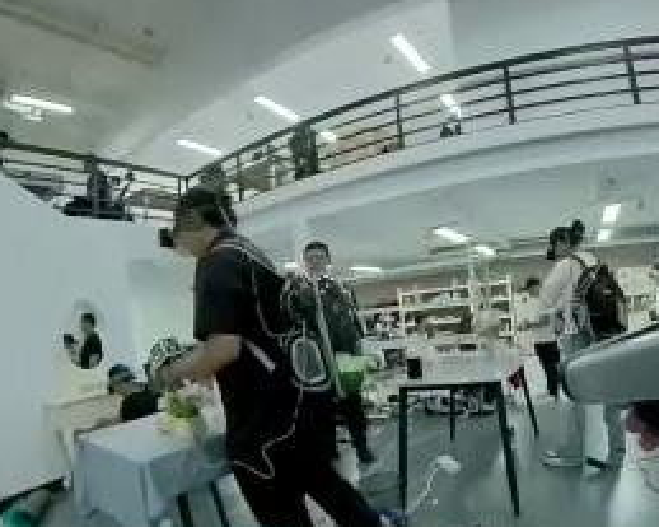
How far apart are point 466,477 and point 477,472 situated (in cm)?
9.6

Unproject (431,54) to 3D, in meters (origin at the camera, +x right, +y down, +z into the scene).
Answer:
(1.457, -3.536, 6.163)

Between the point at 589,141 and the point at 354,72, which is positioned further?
the point at 354,72

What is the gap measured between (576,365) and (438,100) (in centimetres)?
548.7

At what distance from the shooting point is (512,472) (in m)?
1.751

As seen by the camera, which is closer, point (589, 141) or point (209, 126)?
point (589, 141)

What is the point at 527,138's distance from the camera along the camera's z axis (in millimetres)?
3798

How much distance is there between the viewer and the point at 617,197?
15.988 ft

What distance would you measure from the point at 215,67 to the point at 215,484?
22.559ft

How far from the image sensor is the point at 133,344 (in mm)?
4373

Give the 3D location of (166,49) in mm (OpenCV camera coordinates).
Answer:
(-2993, -3704, 6851)

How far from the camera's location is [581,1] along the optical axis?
390.5 centimetres

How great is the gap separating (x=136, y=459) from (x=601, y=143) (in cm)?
456.5

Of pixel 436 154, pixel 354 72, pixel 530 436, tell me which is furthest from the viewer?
pixel 354 72

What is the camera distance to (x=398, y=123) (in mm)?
5268

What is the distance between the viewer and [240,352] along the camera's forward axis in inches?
51.89

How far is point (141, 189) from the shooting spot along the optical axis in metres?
7.029

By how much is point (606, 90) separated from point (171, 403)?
16.422ft

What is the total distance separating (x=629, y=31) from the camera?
3.498 meters

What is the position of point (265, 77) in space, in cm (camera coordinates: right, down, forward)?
(-123.6, -325.1, 706.4)

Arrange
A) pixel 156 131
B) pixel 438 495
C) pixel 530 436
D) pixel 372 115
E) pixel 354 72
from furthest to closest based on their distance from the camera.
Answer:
1. pixel 156 131
2. pixel 354 72
3. pixel 372 115
4. pixel 530 436
5. pixel 438 495

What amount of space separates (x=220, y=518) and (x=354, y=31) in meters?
6.326
